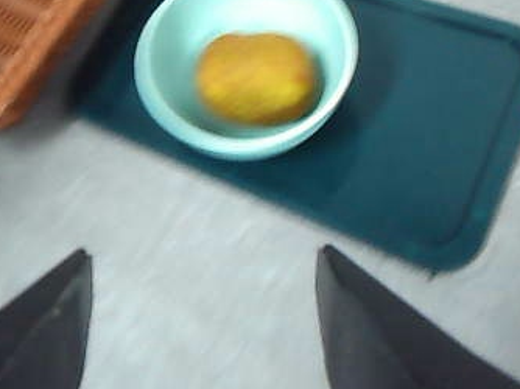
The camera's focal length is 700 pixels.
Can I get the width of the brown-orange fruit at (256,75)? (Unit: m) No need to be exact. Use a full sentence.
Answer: The estimated width of the brown-orange fruit at (256,75) is 0.07 metres.
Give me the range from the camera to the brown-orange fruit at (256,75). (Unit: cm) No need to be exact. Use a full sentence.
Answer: From where the picture was taken, the brown-orange fruit at (256,75) is about 40 centimetres away.
